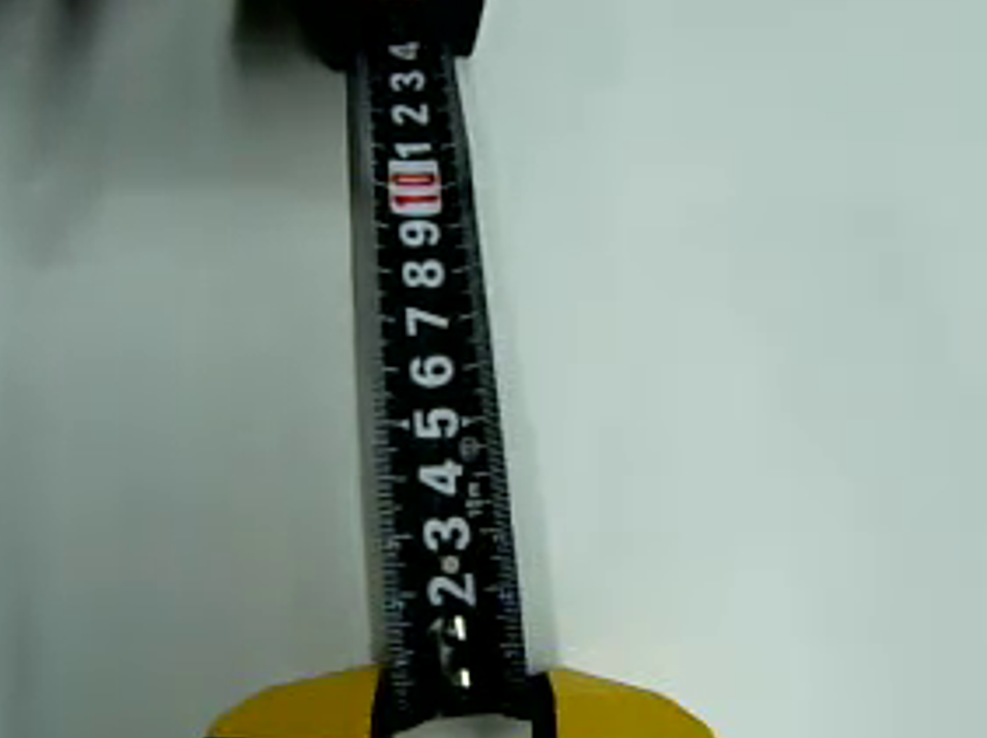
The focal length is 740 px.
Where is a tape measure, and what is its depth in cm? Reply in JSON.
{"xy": [449, 620], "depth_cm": 11.0}
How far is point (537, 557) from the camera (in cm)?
13.4
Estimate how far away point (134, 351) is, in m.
0.153
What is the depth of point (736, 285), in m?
0.151
